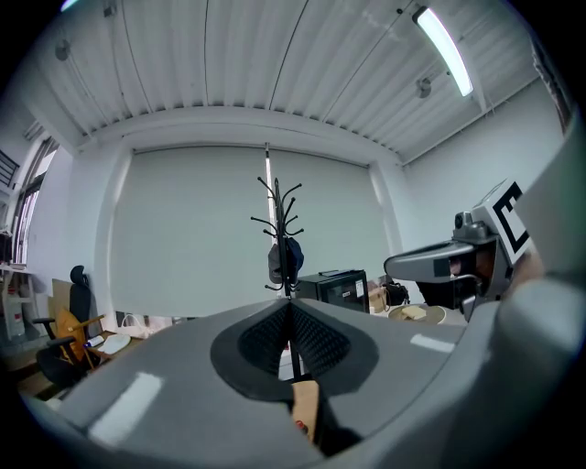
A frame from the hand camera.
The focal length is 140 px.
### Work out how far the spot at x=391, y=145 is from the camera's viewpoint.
202 cm

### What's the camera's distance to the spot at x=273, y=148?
161 cm

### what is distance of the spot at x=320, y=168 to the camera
178 cm

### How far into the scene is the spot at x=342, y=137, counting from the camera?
169 cm

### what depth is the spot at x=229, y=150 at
142 cm

